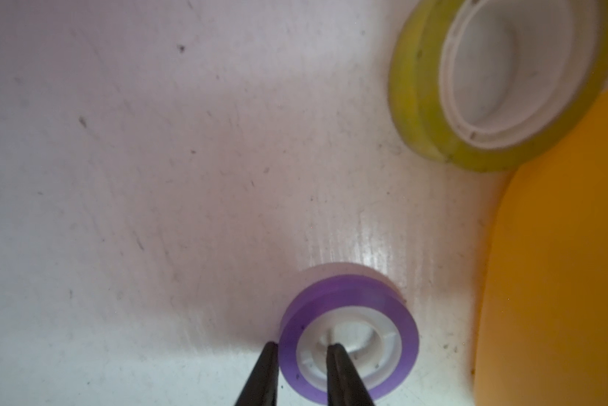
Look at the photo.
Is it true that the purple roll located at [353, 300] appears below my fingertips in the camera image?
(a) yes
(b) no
b
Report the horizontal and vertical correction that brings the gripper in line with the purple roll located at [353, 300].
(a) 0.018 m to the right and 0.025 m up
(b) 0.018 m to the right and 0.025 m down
a
